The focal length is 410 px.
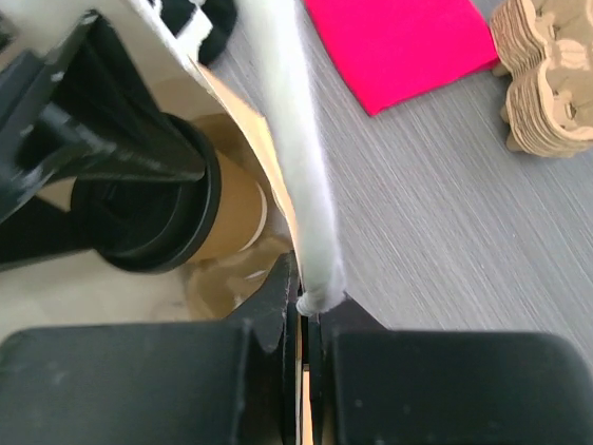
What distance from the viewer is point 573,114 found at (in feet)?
1.595

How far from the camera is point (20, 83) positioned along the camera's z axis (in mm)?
108

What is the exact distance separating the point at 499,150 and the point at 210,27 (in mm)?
384

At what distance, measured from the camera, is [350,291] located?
0.444 meters

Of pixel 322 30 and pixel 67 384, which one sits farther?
pixel 322 30

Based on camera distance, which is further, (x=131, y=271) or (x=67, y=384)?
(x=131, y=271)

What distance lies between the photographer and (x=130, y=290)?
1.180 ft

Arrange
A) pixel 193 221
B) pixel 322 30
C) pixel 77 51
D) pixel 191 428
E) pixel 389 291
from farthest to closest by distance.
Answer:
pixel 322 30 > pixel 389 291 > pixel 193 221 > pixel 77 51 > pixel 191 428

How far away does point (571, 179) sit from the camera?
54.3 cm

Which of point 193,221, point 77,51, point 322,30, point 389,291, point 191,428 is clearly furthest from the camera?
point 322,30

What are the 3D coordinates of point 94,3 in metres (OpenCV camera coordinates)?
(-0.080, -0.086, 0.163)

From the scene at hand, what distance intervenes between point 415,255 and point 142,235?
0.340 meters

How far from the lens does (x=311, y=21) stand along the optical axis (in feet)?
1.639

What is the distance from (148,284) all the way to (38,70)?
0.890 feet

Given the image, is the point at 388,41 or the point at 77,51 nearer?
the point at 77,51

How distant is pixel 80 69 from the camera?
5.65 inches

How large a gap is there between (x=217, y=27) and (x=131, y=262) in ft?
1.067

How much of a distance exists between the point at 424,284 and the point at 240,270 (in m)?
0.221

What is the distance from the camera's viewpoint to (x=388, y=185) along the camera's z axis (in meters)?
0.480

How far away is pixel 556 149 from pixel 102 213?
47.9 centimetres

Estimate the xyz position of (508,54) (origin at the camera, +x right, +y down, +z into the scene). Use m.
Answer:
(0.261, -0.208, 0.492)

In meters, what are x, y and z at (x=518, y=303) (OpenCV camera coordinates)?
(0.268, 0.098, 0.487)

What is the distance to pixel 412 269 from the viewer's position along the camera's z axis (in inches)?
18.30
